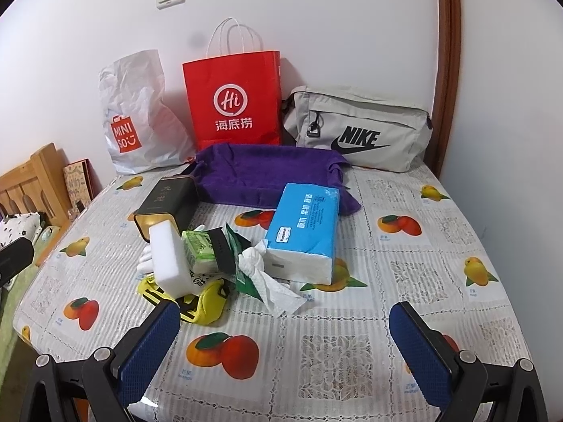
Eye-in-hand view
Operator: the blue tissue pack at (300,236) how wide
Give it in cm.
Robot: 8.5cm
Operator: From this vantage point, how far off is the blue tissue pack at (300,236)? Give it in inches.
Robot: 12.0in
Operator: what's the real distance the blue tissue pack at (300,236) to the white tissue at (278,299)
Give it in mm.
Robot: 82mm
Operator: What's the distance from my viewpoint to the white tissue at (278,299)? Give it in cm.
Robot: 27.4cm
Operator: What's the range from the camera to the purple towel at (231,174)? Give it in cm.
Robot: 53.5cm
